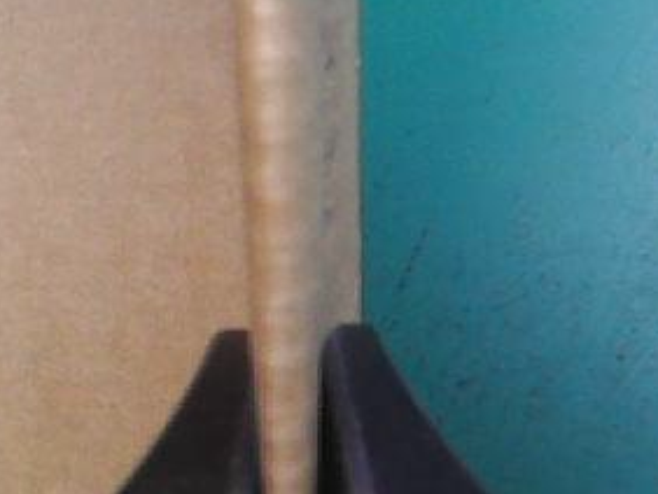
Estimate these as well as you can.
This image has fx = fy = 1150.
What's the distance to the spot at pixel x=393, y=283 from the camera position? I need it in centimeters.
roughly 41.6 cm
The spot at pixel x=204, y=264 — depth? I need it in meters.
roughly 0.190 m
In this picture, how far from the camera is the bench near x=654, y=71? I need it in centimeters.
roughly 40.0 cm
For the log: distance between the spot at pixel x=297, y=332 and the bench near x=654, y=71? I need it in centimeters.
roughly 32.7 cm
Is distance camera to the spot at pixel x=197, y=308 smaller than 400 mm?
yes
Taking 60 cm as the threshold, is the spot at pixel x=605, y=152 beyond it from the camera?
no
